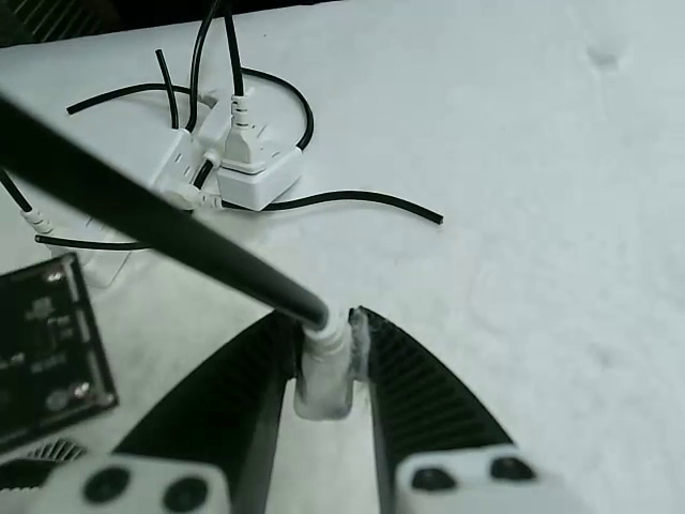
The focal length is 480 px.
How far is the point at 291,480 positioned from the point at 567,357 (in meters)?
0.13

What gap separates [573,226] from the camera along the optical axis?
0.26 metres

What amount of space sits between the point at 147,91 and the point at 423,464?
1.365 ft

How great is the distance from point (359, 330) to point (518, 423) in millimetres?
113

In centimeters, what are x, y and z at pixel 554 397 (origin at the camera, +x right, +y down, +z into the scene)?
(8.6, 6.0, 20.6)

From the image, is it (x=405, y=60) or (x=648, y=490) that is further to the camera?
(x=405, y=60)

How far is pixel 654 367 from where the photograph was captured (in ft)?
0.68

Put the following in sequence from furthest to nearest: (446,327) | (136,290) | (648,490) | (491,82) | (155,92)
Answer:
(155,92)
(491,82)
(136,290)
(446,327)
(648,490)

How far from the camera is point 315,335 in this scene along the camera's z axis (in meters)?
0.11

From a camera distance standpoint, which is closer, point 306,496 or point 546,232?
point 306,496

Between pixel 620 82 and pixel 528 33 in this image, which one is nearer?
pixel 620 82

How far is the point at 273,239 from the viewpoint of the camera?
11.33 inches

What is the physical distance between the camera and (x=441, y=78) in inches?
13.81

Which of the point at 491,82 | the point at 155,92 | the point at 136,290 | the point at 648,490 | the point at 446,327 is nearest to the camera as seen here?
the point at 648,490

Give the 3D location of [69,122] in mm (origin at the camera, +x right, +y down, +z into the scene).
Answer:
(-235, -112, 403)

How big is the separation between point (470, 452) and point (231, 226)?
24.2 centimetres

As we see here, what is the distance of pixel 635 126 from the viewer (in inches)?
11.42

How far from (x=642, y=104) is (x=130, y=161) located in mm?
349

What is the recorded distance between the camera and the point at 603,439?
19.3 centimetres

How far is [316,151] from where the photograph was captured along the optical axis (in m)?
0.33

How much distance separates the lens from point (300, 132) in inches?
13.47

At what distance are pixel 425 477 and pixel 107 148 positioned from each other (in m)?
0.37

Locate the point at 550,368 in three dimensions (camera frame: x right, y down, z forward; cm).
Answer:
(8.8, 4.9, 21.3)
